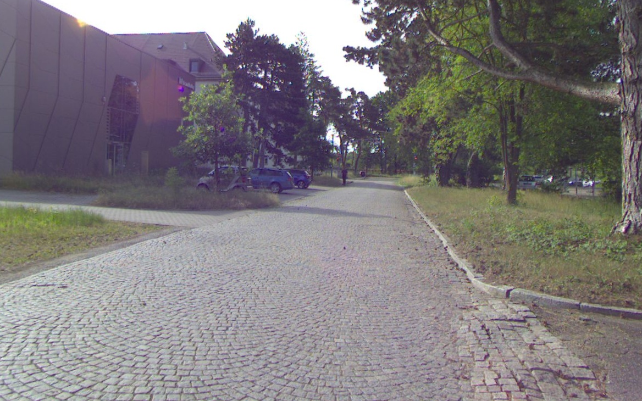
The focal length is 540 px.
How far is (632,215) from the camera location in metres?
9.57

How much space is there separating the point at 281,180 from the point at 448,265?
82.4 feet

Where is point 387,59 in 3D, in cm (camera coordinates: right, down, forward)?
(228, -477, 1908)

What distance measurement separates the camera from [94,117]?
1401 inches

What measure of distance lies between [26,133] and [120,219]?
766 inches

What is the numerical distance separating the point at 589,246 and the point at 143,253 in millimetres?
6775

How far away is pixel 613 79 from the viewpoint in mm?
9960

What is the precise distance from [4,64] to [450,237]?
2627 cm

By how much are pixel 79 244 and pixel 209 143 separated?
1360 cm

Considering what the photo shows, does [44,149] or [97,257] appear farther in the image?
[44,149]

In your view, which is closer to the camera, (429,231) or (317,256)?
(317,256)

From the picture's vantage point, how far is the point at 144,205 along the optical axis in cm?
1707

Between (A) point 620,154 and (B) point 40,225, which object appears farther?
(B) point 40,225

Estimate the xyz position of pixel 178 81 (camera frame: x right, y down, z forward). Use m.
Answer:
(-13.63, -10.93, 50.00)

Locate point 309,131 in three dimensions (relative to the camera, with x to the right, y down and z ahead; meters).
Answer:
(-1.21, -6.60, 53.76)

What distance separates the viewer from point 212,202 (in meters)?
19.2

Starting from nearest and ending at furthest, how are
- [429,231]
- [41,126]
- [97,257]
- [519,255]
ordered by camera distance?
1. [97,257]
2. [519,255]
3. [429,231]
4. [41,126]

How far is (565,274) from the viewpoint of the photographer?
713 cm

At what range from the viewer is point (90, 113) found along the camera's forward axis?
115 ft

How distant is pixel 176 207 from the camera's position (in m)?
17.0

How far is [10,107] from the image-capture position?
2741 cm

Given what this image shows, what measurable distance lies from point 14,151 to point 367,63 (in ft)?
75.7

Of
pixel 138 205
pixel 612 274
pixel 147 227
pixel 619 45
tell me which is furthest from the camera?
pixel 138 205
